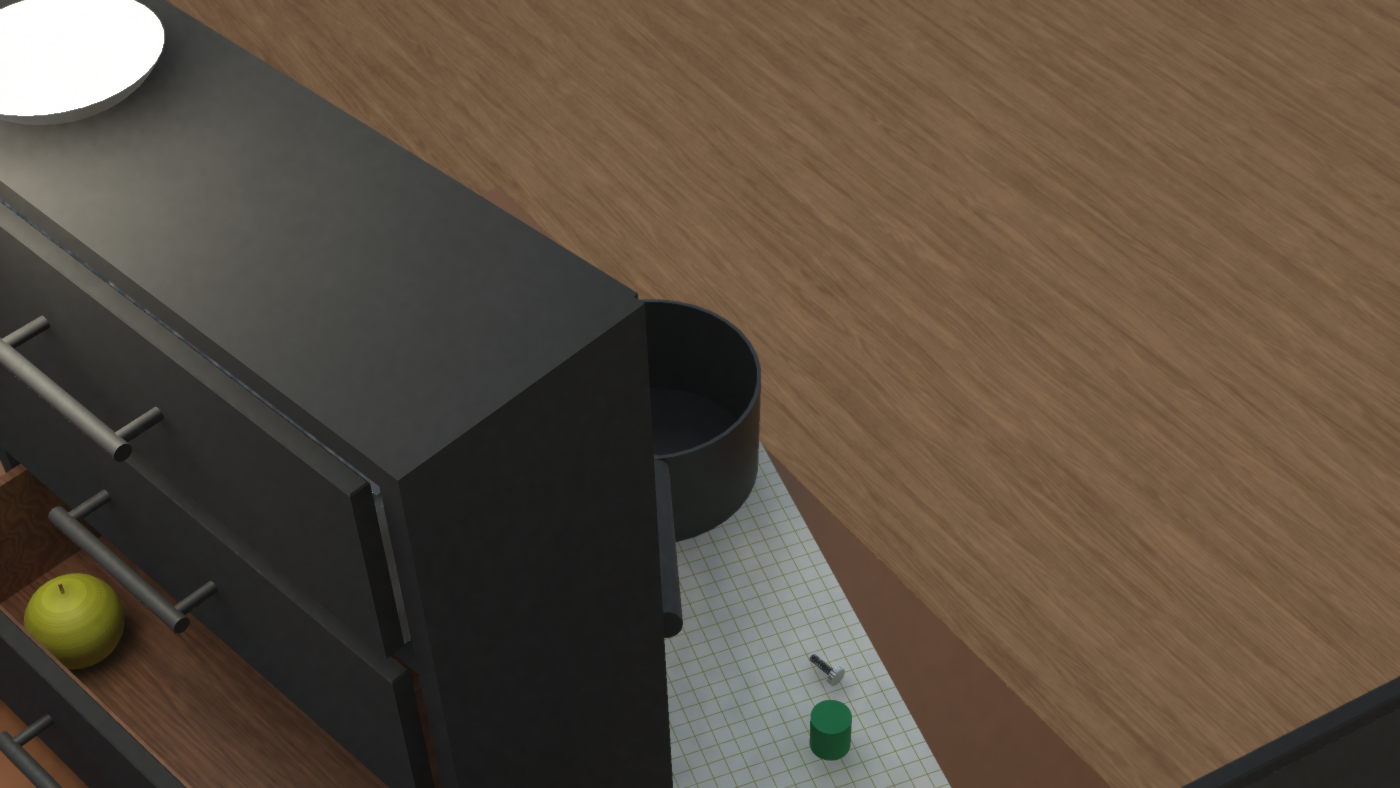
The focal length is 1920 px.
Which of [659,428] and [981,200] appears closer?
[659,428]

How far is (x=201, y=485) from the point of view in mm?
1035

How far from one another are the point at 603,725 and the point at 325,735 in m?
0.251

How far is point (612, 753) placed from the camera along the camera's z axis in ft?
3.809

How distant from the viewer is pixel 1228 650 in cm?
227.3

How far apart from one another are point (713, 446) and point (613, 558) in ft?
1.094

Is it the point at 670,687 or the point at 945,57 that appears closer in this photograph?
the point at 670,687

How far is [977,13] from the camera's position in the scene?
127.14 inches

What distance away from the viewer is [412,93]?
310.5cm

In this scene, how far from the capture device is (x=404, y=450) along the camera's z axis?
884mm

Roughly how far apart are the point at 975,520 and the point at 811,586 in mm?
1064

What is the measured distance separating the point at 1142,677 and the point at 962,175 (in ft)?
3.125

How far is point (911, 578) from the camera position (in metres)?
2.363

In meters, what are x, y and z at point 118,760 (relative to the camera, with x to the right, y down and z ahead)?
(-0.349, 0.220, 1.154)

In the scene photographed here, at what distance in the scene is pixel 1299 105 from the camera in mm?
3027

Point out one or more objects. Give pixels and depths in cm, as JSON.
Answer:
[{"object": "bowl", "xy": [73, 57], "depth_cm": 110.8}, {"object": "cylinder", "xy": [830, 730], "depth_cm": 127.0}]

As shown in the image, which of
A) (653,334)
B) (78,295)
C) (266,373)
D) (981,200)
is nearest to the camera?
(266,373)

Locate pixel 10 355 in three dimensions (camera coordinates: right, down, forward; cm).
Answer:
(-37.5, -2.1, 104.6)
